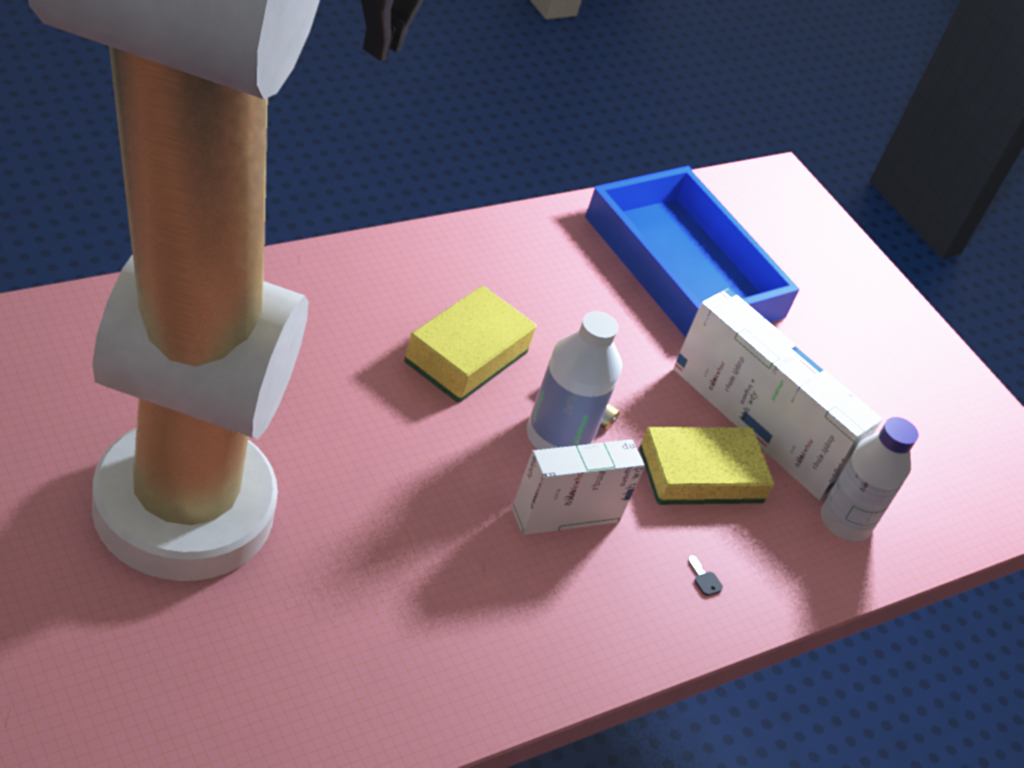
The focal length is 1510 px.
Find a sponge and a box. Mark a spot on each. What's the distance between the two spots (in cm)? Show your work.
Sponge: at (705, 466), depth ≈ 131.1 cm
Box: at (577, 486), depth ≈ 122.0 cm
Difference across the image ≈ 11.5 cm
Depth difference = 131.1 - 122.0 = 9.1 cm
Straight-line distance = sqrt(difference across the image^2 + depth difference^2) = sqrt(11.5^2 + 9.1^2) = 14.7 cm
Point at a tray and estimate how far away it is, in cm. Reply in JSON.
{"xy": [687, 246], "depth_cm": 155.6}
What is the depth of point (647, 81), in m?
3.178
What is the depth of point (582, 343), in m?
1.245
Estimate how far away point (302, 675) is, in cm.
111.0
